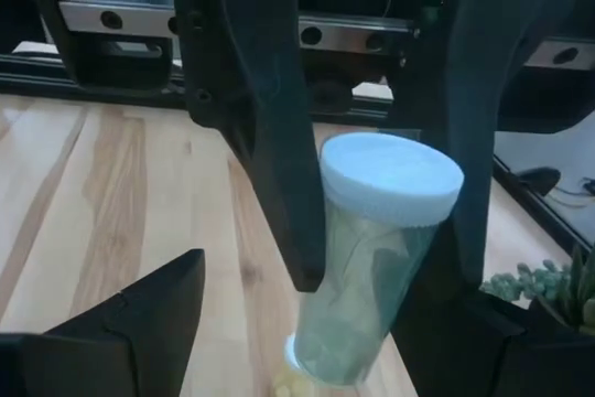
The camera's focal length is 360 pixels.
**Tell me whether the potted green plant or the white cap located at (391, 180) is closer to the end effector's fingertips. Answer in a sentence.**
The closer one is the white cap.

